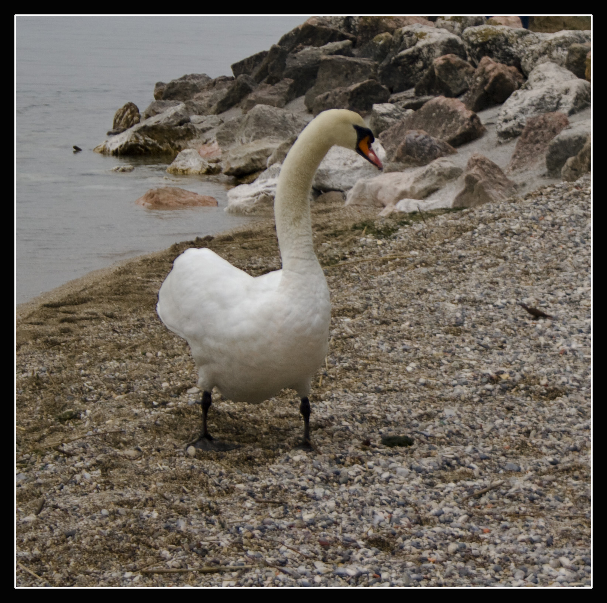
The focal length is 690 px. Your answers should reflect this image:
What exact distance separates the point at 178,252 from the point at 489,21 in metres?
18.8

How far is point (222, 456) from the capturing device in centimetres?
433

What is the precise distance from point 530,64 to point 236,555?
640 inches

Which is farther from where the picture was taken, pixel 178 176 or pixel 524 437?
pixel 178 176

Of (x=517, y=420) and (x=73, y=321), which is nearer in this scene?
(x=517, y=420)

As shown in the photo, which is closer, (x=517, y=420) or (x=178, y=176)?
(x=517, y=420)

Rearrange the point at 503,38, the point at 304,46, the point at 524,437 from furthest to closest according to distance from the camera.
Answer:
the point at 304,46 → the point at 503,38 → the point at 524,437

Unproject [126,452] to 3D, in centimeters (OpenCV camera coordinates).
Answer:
(-112, 95, 438)

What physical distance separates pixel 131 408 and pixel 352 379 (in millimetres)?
1713

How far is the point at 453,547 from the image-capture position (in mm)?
3402

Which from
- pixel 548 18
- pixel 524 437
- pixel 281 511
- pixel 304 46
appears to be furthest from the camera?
pixel 304 46

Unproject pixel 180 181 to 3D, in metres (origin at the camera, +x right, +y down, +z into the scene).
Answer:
(-3.22, -3.14, 18.05)

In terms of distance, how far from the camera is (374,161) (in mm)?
4023

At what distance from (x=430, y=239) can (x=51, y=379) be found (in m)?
5.01

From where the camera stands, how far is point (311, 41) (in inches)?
1076

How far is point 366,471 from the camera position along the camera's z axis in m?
4.14

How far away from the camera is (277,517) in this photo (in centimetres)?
368

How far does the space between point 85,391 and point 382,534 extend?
294 cm

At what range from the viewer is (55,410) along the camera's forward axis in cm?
516

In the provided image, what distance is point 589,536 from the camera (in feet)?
11.3

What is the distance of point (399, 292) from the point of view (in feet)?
24.0

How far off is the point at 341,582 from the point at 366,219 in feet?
27.5

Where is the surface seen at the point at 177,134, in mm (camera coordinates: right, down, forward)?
(-4160, -5494, 22797)
